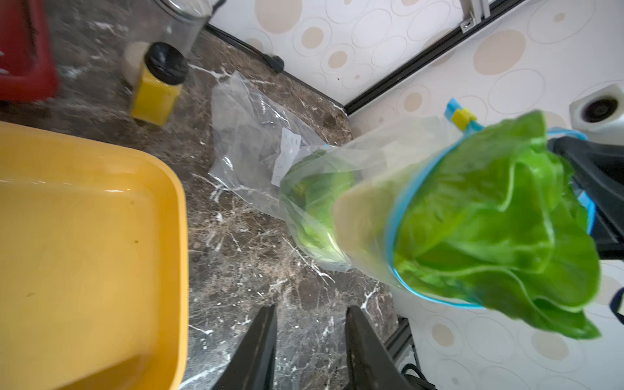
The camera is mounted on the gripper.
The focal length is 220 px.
1. Between pixel (59, 366) and pixel (470, 103), how much farther out is the latter? In meters, please.
0.417
2. the depth at pixel (109, 257)? In meters, please.
0.246
3. Find the distance between pixel (50, 72) and the camera. In meters, please.
0.234
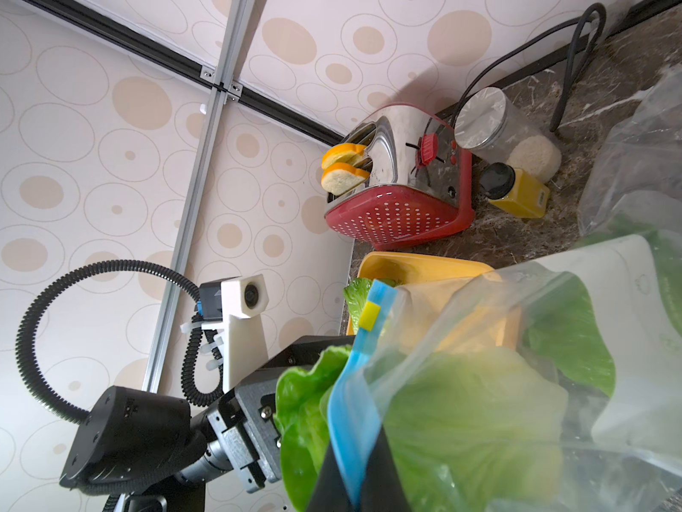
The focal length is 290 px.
4. the depth at pixel (114, 192)? In meters, please.
0.627
5. Find the distance between pixel (608, 80) and the camera. In meters, please.
0.355
